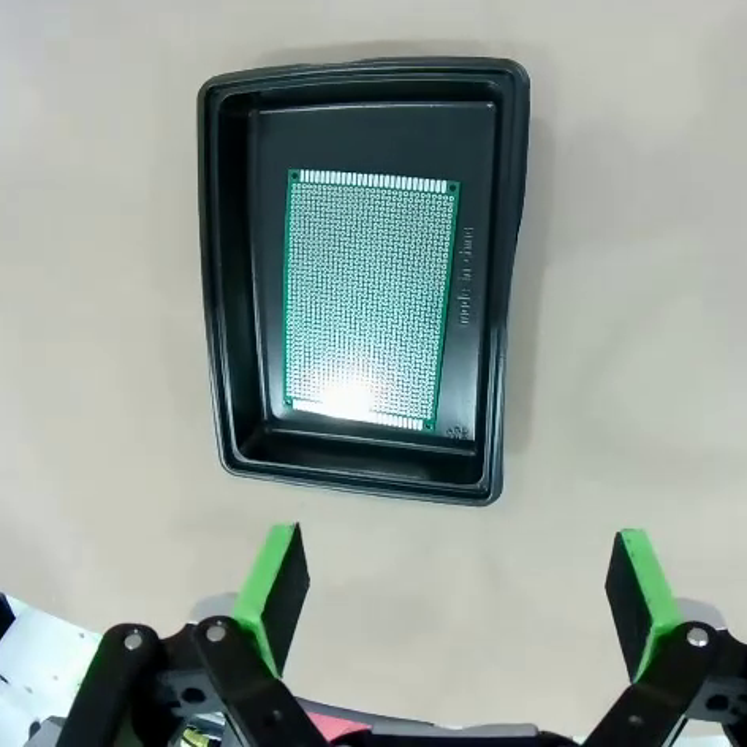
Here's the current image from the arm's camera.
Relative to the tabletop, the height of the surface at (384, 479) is 1.1 inches.
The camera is 9.8 inches above the tabletop.
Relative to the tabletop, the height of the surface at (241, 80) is 1.2 inches.
